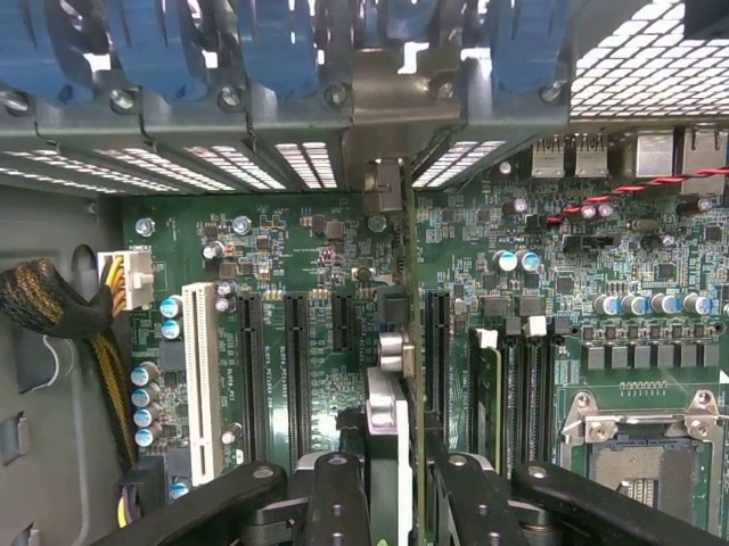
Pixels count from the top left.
Operator: Less than 150 millimetres from the camera: is that where the green circuit board at 296,251 is?
Robot: No
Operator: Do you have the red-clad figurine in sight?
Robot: No
